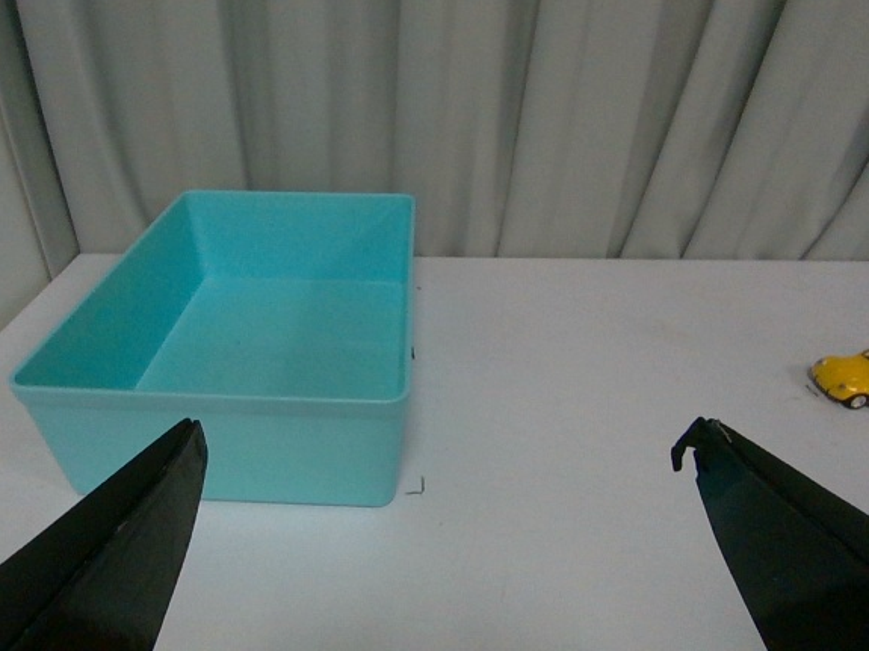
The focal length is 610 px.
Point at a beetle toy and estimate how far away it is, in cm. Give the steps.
Position in the image: (845, 376)
Edges: (838, 355), (838, 402)
Span in pixels = 402 − 355 = 47 px
Actual span ≈ 4.0 cm
Depth = focal length × actual span / span in pixels = 610 × 4.0 / 47 = 51.9 cm
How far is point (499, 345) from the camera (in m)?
0.56
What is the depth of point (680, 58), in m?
0.57
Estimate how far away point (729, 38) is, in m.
0.55
